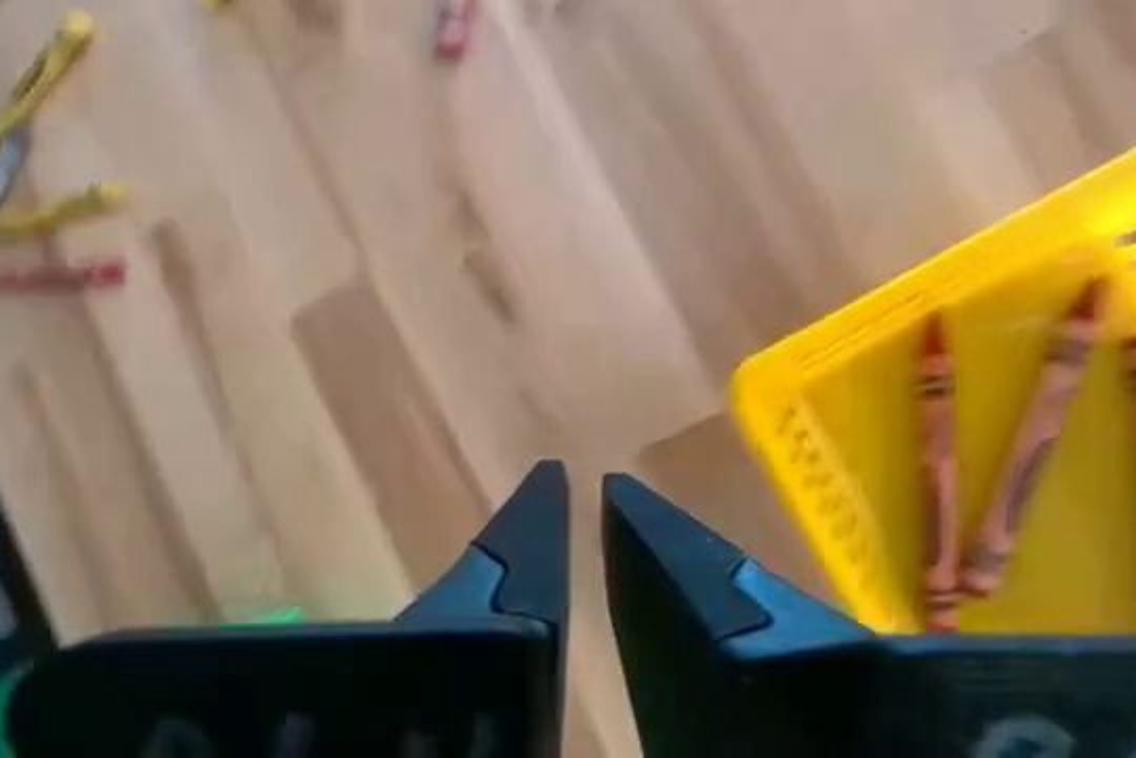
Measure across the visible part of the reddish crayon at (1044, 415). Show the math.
Actual size ≈ 9.2 cm
Edges: (974, 595), (1099, 278)
Size in pixels = sqrt((1099 - 974)^2 + (595 - 278)^2) = 341 px
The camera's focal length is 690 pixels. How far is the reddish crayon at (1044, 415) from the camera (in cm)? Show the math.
Distance from the camera = focal length * actual size / size in pixels = 690 * 9.2 / 341 = 18.6 cm
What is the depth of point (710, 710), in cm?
6.1
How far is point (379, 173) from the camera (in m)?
0.248
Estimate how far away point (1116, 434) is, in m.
0.183
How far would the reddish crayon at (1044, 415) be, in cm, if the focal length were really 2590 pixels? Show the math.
Distance from the camera = focal length * actual size / size in pixels = 2590 * 9.2 / 341 = 69.9 cm
